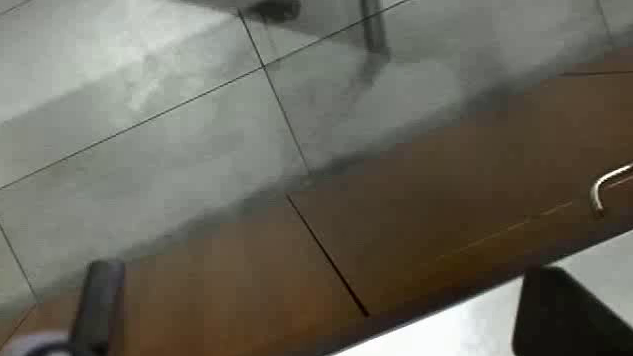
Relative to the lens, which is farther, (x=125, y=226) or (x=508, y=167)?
(x=125, y=226)

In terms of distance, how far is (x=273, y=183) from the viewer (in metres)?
1.493

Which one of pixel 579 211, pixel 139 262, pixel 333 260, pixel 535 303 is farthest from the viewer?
pixel 139 262

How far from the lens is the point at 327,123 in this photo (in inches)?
58.83

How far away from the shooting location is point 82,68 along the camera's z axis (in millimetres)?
1428

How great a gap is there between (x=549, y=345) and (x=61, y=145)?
4.605 feet

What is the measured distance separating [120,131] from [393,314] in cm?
100.5

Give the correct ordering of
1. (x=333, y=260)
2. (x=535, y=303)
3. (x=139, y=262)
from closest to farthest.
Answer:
1. (x=535, y=303)
2. (x=333, y=260)
3. (x=139, y=262)

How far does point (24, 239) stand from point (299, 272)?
819 mm

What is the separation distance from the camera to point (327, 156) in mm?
1500

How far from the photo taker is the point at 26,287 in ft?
4.783

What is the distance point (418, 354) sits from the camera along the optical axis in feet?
1.788

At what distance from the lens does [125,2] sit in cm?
142.4

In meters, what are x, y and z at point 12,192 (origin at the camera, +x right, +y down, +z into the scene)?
(-0.624, 0.028, 1.436)

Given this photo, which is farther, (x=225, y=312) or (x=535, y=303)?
(x=225, y=312)

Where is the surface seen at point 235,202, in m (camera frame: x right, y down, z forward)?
(-0.166, 0.050, 1.488)

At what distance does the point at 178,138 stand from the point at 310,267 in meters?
0.668

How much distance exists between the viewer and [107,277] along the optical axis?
14.2 centimetres

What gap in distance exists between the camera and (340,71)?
4.881ft

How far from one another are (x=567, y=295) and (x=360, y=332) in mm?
420

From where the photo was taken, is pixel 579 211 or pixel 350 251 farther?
pixel 350 251

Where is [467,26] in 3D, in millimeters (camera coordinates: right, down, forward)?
(283, -290, 1506)

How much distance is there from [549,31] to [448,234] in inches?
33.96
